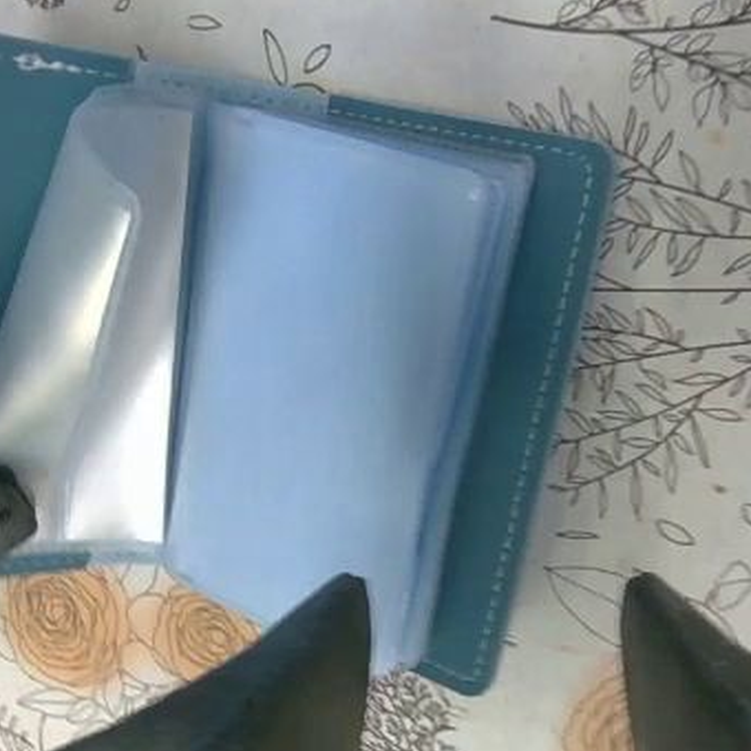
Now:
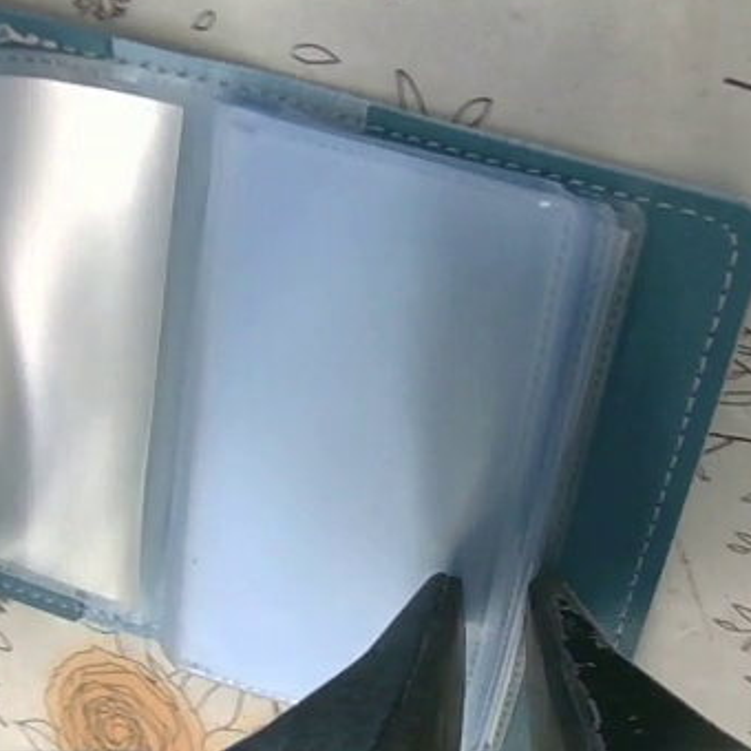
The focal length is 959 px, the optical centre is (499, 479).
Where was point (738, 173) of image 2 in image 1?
[506, 84]
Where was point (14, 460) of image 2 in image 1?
moved
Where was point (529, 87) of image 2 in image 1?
[356, 34]
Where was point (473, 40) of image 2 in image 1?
[316, 3]
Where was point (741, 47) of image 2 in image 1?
out of view
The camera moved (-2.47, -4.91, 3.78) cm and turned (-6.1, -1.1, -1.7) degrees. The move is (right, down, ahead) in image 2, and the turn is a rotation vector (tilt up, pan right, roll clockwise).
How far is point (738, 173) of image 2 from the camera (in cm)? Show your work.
Match in image 1: (506, 84)
Lens distortion: small
Corrected for the turn = (506, 84) rotated by (6.1, 1.1, 1.7) degrees = (539, -41)
Shift in y = -41 - 173 = -214 px
Pixels from centre = -41 - 479 = -520 px
Depth = (focal length × move down - pixels from centre × move ahead) / shift = (959 × (-4.91) - (-520) × 3.78) / (-214) = (-4708.69 - (-1965.6)) / (-214) = -2743.09 / (-214) = 12.8 cm
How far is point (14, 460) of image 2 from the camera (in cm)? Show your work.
Match in image 1: it moved, so can't triangulate
Estimated depth ≈ 16.6 cm
